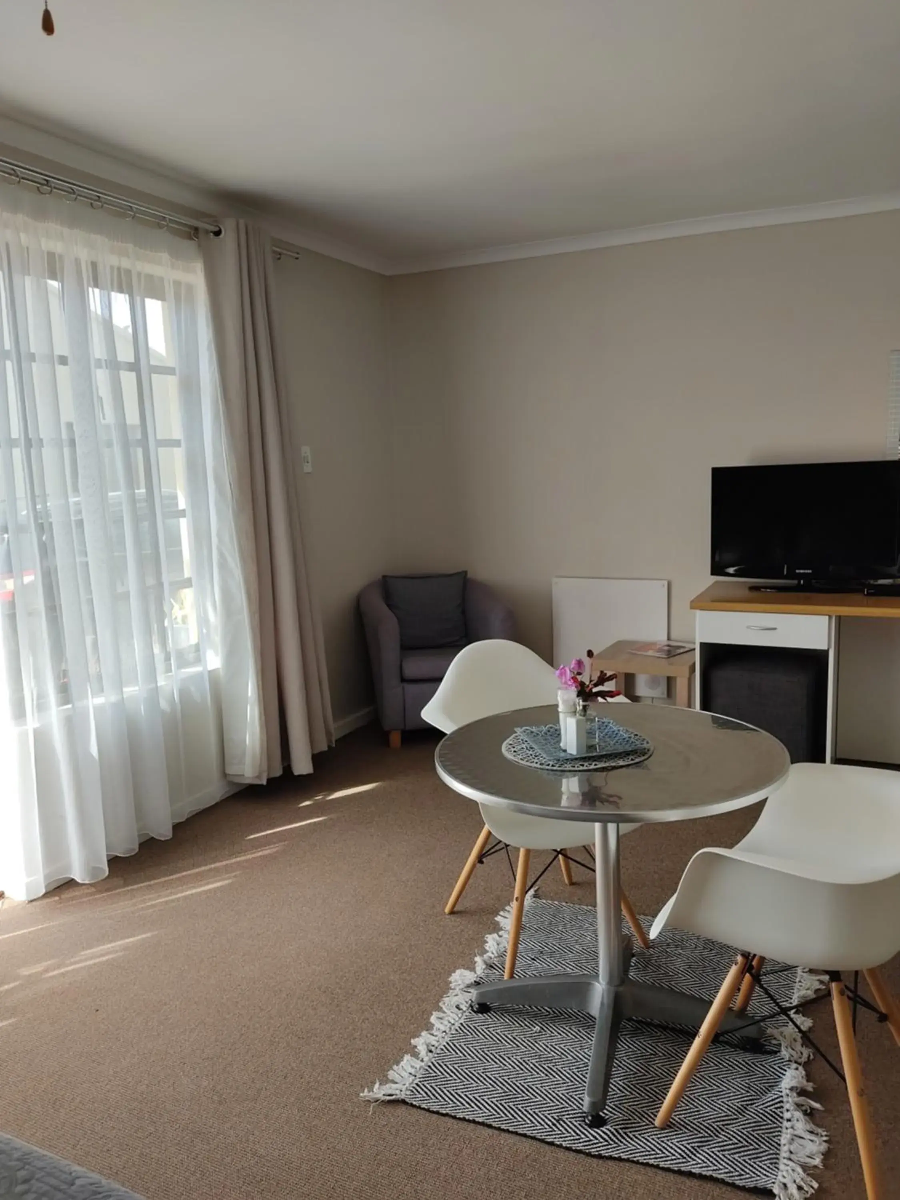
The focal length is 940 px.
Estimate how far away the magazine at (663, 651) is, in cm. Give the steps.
Edges: (633, 650), (694, 650)
Physical span ≈ 29.6 cm
Span in pixels = 694 - 633 = 61 px
Distance from the camera = focal length × physical span / span in pixels = 940 × 29.6 / 61 = 456.1 cm
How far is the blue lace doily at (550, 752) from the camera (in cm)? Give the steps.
Edges: (502, 748), (650, 743)
Physical span ≈ 35.8 cm
Span in pixels = √((650 - 502)² + (748 - 743)²) = 148 px
Distance from the camera = focal length × physical span / span in pixels = 940 × 35.8 / 148 = 227.4 cm
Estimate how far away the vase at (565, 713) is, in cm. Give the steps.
Edges: (567, 688), (567, 752)
Physical span ≈ 15.2 cm
Span in pixels = 752 - 688 = 64 px
Distance from the camera = focal length × physical span / span in pixels = 940 × 15.2 / 64 = 223.2 cm
